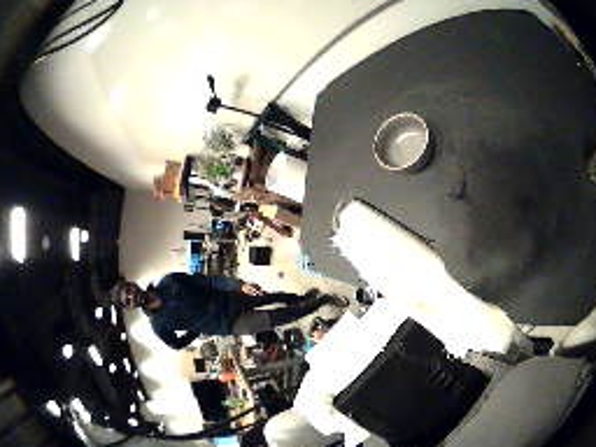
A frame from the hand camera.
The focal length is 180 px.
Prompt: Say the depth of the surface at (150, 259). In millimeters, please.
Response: It's roughly 4250 millimeters from the lens.

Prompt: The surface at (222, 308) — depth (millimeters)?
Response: It's about 1142 millimeters away.

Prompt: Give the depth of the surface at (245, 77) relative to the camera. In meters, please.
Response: 0.781 meters or so.

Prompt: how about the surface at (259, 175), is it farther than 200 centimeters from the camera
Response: No

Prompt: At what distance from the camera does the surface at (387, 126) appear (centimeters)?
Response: It's 38.6 centimeters away.

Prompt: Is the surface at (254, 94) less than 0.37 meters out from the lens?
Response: No

